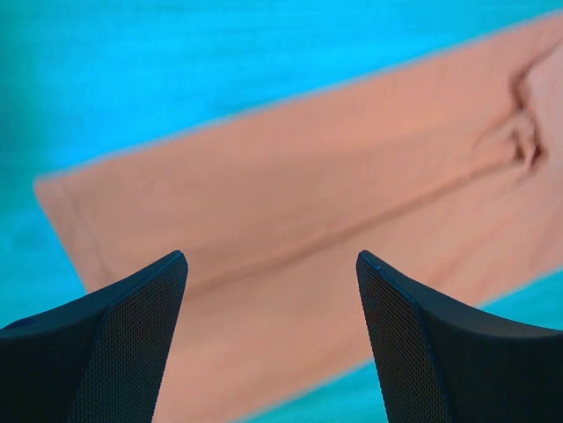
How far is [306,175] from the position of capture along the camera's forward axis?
27.8 cm

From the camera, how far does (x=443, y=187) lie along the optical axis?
30.3 centimetres

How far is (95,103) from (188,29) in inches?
3.42

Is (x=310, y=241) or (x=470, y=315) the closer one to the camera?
(x=470, y=315)

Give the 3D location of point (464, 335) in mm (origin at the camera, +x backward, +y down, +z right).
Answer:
(-61, 21, 32)

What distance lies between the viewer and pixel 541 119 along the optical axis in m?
0.318

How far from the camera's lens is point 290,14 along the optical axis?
26.7 centimetres

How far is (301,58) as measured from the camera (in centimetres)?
27.1

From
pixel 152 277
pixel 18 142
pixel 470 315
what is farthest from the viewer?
pixel 18 142

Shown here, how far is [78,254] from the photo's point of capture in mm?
250

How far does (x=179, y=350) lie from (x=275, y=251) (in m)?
0.109

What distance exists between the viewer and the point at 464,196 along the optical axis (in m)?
0.308

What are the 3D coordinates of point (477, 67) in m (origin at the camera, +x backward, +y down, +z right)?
(-0.302, -0.132, 0.171)

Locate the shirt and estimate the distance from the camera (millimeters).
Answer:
(308, 193), 280 millimeters

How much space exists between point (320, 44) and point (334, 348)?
252 millimetres

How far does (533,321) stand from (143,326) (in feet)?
1.232

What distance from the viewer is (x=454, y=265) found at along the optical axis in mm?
312

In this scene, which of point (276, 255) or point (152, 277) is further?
point (276, 255)
